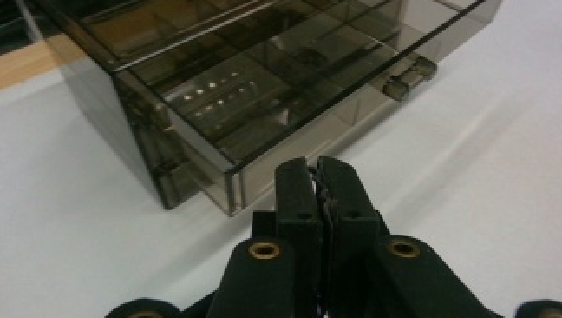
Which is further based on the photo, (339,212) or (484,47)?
(484,47)

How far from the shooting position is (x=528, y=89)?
1.064 ft

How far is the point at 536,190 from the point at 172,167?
0.238 meters

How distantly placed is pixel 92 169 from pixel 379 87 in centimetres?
20.2

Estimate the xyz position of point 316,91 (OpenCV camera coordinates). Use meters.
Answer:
(0.025, -0.047, 0.268)

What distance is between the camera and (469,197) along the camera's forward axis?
24.9 centimetres

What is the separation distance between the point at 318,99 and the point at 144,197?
5.38 inches

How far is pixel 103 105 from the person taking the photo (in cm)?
21.0

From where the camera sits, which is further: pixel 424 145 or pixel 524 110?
pixel 524 110

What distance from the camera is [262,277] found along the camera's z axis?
0.213 ft

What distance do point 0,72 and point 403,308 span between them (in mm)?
448

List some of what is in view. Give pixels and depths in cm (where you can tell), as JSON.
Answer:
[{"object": "box", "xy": [255, 80]}, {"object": "small handle", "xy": [410, 77], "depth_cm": 19.4}]

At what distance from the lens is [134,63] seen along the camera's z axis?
173mm

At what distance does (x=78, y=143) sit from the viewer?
0.926ft

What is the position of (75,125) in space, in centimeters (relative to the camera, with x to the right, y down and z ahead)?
(-16.2, -2.6, 29.5)

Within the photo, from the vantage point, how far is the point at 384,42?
0.983 feet

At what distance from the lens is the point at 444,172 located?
10.35 inches

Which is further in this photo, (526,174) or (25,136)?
(25,136)
